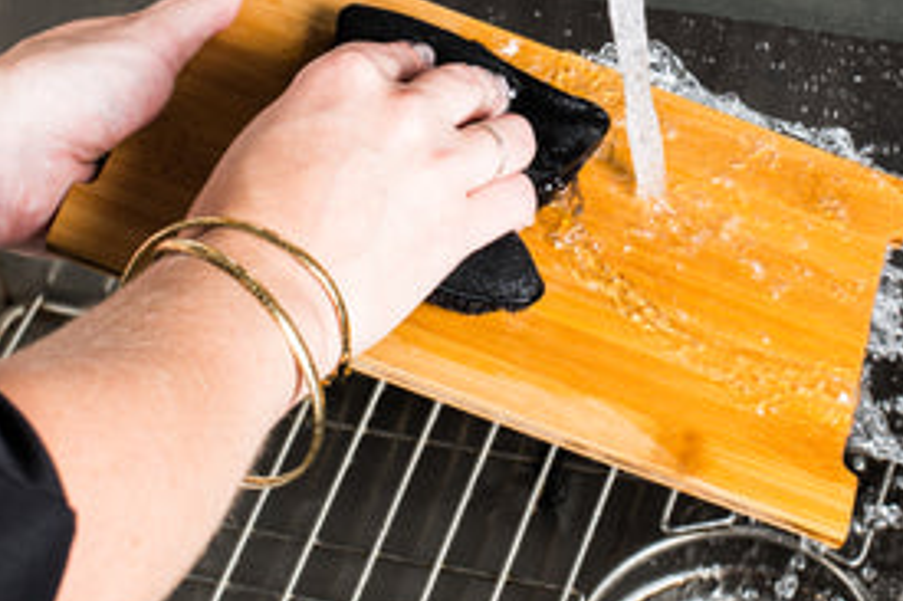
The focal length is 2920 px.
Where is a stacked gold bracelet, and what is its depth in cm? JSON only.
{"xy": [270, 310], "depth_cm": 80.0}
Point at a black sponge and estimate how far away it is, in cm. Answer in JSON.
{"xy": [550, 165], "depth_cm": 90.0}
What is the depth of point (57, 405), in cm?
75.0
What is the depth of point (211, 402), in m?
0.78
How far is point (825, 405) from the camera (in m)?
0.89
